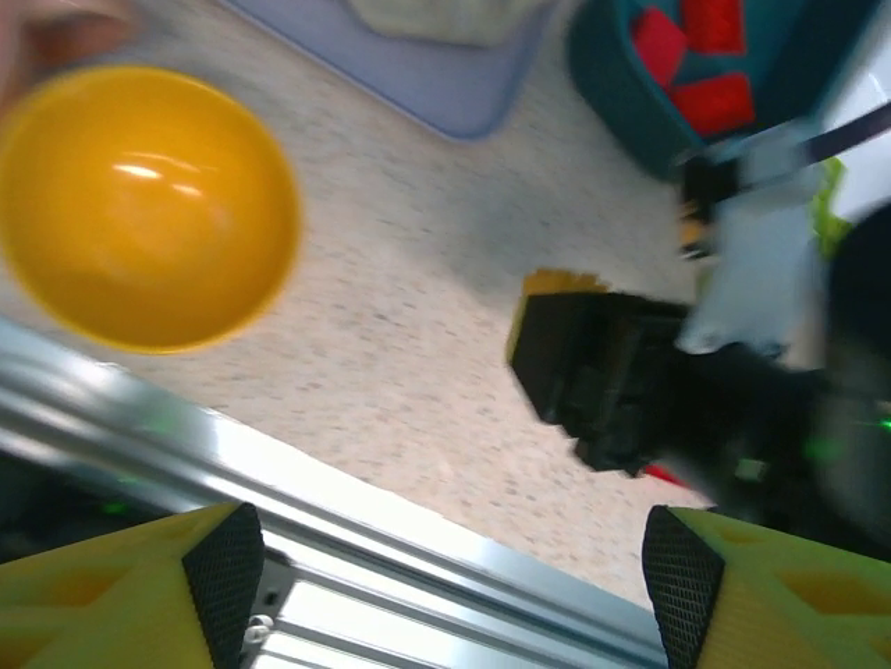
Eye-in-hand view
side offset from the jaws to the red lego seen at column 660, row 42: Right by 13cm.
forward gripper travel left to the red lego seen at column 660, row 42: 31cm.
